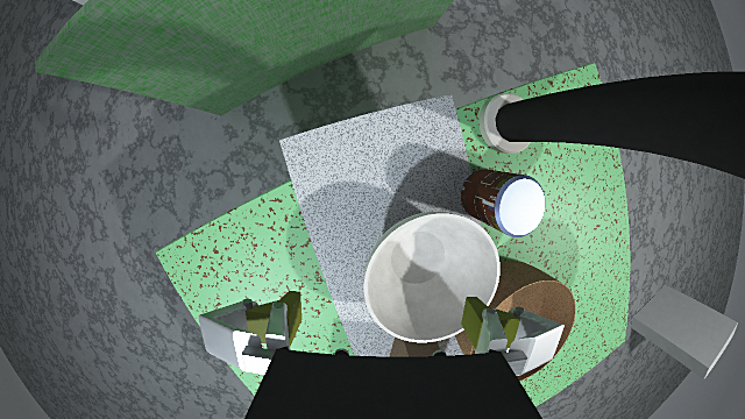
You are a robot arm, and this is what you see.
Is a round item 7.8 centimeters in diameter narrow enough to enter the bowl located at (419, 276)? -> Yes
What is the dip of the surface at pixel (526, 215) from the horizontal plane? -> Approx. 0 deg
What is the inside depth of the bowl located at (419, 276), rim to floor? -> Approx. 8.8 centimeters
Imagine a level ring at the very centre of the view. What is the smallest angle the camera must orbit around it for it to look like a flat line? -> Approx. 78 deg
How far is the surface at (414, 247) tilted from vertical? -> Approx. 90 deg
